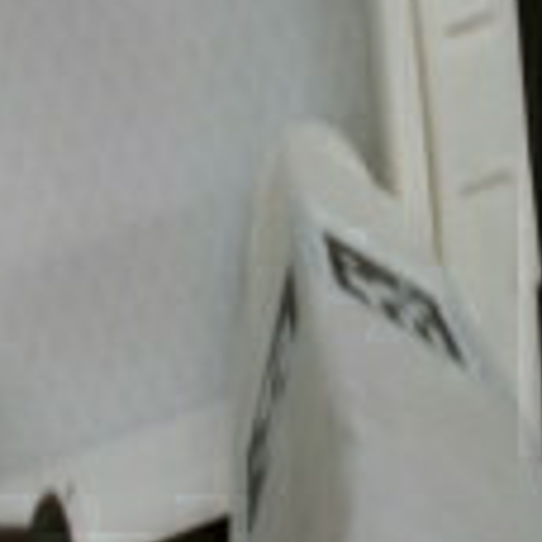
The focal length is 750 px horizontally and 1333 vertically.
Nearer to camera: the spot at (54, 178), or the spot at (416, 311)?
spot at (416, 311)
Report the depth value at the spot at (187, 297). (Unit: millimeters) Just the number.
195
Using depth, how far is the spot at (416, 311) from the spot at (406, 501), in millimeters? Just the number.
39
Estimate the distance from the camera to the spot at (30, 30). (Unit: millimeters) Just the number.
183
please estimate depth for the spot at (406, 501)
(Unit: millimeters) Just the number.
67
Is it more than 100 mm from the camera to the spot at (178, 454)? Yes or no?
Yes
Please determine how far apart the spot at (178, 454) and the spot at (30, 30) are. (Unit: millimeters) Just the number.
67
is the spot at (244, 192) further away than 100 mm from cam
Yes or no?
Yes
